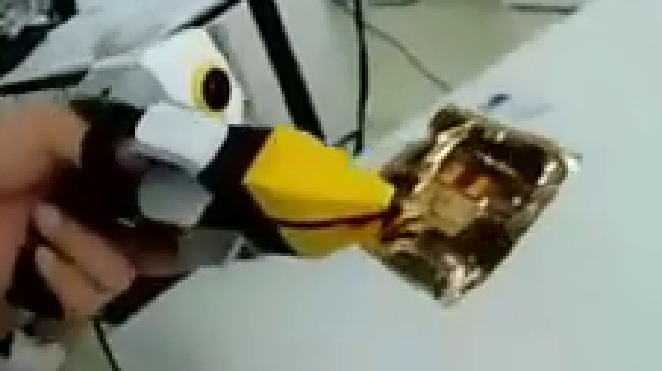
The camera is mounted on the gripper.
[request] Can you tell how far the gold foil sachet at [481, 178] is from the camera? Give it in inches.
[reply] Around 7.7in.
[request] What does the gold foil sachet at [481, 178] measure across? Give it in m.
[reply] 0.059m
